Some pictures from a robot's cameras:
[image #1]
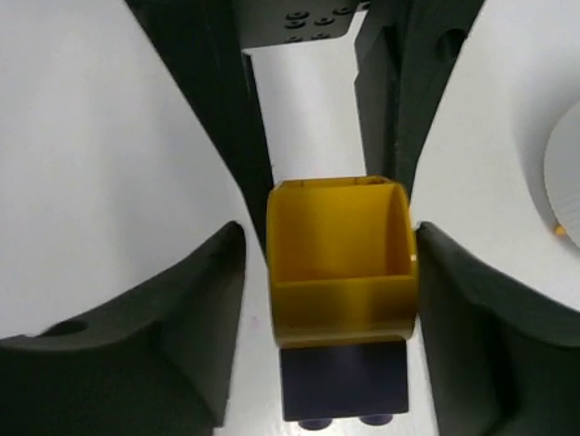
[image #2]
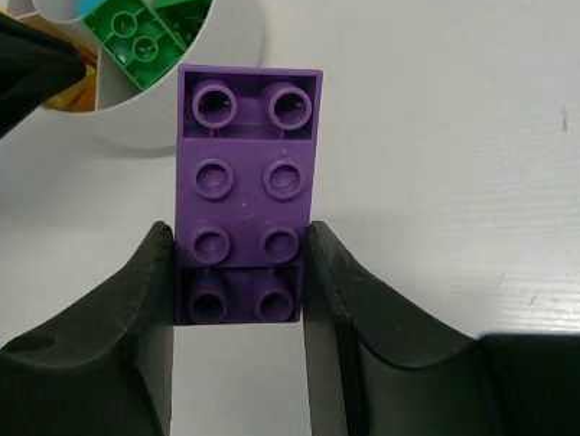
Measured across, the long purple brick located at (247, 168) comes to 32 mm.
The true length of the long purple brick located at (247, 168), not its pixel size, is 63 mm.
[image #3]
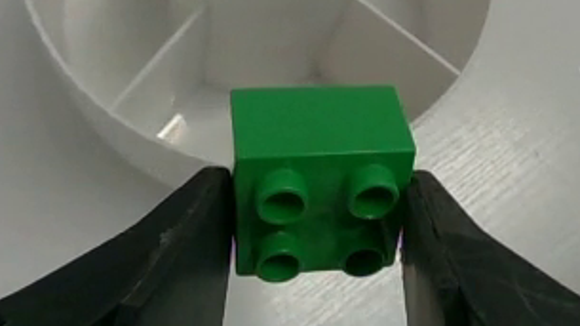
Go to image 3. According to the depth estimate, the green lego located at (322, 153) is 126 mm from the camera.
